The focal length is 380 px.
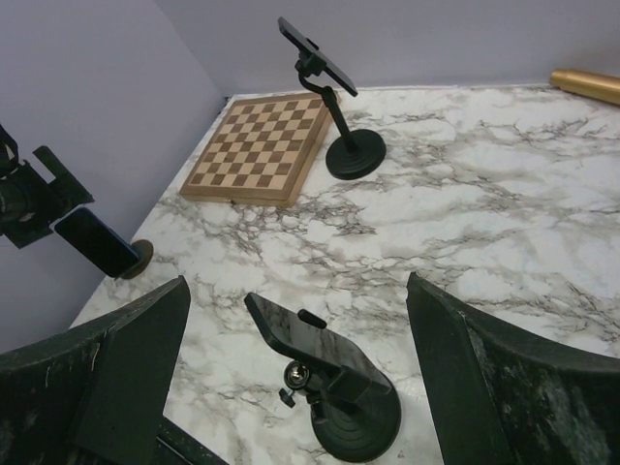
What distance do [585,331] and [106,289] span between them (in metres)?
0.822

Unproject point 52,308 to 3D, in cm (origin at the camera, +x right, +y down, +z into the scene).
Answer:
(-53.8, 15.3, 77.9)

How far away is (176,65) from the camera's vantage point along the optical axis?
918 mm

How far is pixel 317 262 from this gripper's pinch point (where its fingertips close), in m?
0.460

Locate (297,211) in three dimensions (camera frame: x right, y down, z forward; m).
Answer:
(-0.026, -0.041, 0.685)

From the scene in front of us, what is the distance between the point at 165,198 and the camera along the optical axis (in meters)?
0.877

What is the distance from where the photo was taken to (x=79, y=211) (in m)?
0.668

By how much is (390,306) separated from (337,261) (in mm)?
116

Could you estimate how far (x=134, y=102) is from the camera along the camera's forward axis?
84.7 centimetres

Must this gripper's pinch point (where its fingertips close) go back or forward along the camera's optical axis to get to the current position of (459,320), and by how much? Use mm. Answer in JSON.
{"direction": "back", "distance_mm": 54}

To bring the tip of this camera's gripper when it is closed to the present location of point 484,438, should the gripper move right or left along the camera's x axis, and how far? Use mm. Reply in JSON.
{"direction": "right", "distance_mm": 43}

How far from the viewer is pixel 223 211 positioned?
30.28 inches

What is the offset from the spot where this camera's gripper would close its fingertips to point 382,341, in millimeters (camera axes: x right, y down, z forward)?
(97, 121, 350)

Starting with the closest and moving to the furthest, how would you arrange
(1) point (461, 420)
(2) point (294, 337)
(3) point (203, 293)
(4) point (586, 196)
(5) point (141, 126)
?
(1) point (461, 420) < (2) point (294, 337) < (4) point (586, 196) < (3) point (203, 293) < (5) point (141, 126)

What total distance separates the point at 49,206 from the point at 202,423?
1.249 feet

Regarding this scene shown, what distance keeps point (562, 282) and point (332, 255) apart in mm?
309

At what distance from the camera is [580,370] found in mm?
55

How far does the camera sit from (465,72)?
0.677 metres

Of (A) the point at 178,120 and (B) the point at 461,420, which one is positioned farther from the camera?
(A) the point at 178,120

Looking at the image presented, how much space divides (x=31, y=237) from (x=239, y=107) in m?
0.524

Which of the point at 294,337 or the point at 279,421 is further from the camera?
the point at 279,421

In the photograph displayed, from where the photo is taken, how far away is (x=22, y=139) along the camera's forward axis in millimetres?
689

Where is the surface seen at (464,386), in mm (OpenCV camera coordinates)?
(36, 36, 90)

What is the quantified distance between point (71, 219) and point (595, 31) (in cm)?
87.7

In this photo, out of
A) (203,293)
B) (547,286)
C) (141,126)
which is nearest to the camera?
(547,286)

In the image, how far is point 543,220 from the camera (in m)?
0.498

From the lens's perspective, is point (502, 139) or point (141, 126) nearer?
point (502, 139)
